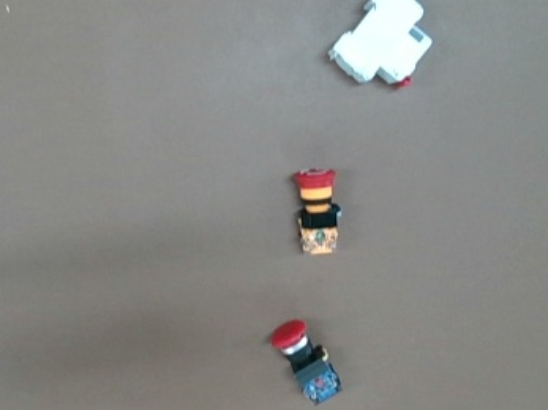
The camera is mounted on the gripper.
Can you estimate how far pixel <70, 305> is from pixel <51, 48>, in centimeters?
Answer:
25.3
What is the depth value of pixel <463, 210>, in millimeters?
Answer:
613
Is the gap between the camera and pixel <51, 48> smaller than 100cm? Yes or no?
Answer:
yes
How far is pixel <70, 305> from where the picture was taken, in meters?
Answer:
0.596
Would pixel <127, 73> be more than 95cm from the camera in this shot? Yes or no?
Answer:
no
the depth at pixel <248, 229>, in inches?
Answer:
23.6
